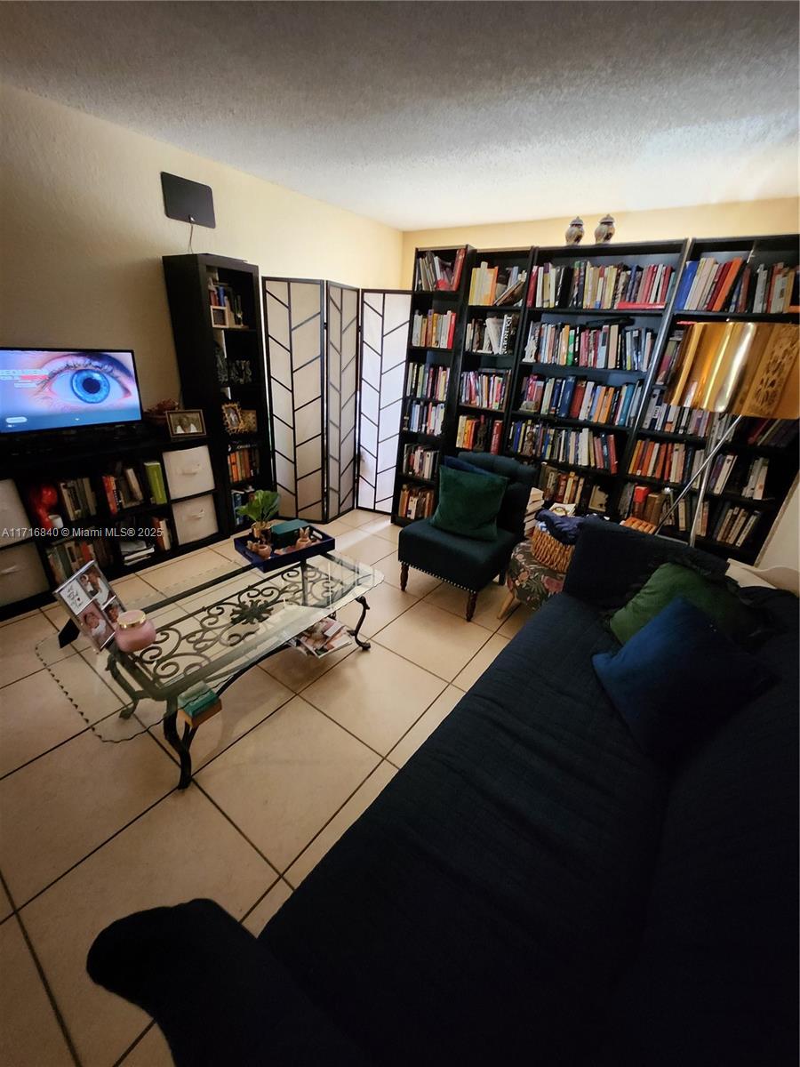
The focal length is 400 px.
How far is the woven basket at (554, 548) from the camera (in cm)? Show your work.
Endpoints: (530, 539), (570, 562)
True span ≈ 24.0 cm
Span in the image = sqrt((570 - 530)^2 + (562 - 539)^2) = 46 px
Depth = focal length * true span / span in the image = 400 * 24.0 / 46 = 208.7 cm
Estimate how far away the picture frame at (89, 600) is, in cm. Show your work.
Endpoints: (95, 561), (95, 649)
True span ≈ 31.4 cm
Span in the image = 649 - 561 = 88 px
Depth = focal length * true span / span in the image = 400 * 31.4 / 88 = 142.7 cm
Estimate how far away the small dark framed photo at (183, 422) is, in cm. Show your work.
Endpoints: (166, 423), (204, 423)
True span ≈ 24.5 cm
Span in the image = 204 - 166 = 38 px
Depth = focal length * true span / span in the image = 400 * 24.5 / 38 = 257.9 cm
